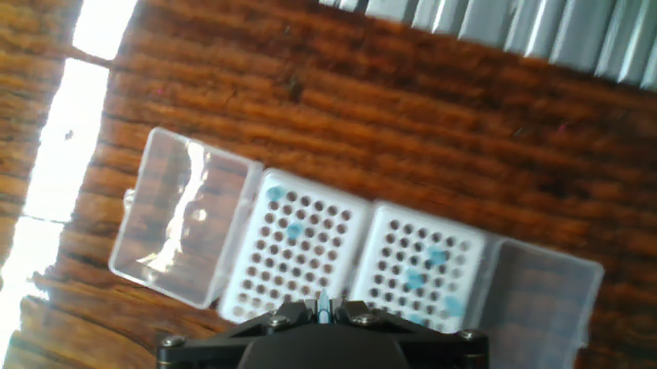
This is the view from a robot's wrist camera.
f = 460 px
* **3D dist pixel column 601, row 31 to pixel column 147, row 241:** 16.4 inches
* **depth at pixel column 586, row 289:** 15.3 inches
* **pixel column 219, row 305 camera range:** 15.5 inches
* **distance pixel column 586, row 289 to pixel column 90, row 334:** 16.5 inches
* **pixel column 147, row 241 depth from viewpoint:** 15.3 inches
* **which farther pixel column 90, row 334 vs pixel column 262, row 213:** pixel column 90, row 334
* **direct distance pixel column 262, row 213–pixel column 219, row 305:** 4.4 inches
